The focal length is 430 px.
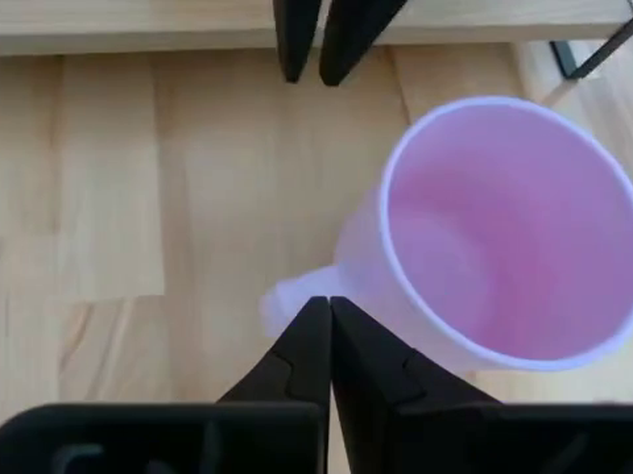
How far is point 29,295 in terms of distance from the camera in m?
0.183

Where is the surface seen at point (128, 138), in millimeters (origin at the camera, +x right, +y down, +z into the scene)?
(-96, -50, 214)

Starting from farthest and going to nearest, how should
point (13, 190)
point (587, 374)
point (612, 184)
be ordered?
1. point (587, 374)
2. point (13, 190)
3. point (612, 184)

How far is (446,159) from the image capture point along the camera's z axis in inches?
6.87

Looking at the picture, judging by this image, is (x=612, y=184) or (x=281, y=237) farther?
(x=281, y=237)

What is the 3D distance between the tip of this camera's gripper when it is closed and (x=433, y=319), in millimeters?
27

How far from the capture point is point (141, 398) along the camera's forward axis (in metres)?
0.178

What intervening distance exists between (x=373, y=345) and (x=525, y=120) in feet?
0.358

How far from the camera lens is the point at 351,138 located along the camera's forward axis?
23.6cm

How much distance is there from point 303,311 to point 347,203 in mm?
134

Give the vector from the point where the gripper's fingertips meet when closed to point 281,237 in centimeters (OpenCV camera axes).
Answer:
(-2.2, -1.9, 10.2)

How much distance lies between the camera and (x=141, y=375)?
0.593 ft

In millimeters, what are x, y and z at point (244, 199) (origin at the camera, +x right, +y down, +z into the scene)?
(-36, -19, 214)

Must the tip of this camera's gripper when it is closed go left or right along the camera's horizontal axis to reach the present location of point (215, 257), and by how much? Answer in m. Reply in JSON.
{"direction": "left", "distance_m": 0.053}

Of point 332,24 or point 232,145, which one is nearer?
point 332,24

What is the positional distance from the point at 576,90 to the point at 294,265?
21.2 cm

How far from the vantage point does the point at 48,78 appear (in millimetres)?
217

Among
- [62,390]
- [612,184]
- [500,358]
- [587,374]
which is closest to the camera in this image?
[500,358]

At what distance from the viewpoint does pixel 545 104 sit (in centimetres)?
26.6

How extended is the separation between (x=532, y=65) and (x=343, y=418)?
269 mm

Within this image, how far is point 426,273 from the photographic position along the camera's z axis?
0.208 m

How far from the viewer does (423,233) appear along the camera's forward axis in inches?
8.35

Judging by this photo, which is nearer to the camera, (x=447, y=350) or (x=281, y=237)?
(x=447, y=350)

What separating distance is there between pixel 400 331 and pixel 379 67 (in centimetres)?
17.8

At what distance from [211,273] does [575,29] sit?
227 millimetres

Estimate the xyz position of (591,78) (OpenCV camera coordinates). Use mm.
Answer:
(173, -100, 279)

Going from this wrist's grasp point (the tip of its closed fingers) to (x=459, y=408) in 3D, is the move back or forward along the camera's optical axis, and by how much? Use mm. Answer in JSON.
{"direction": "back", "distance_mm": 65}
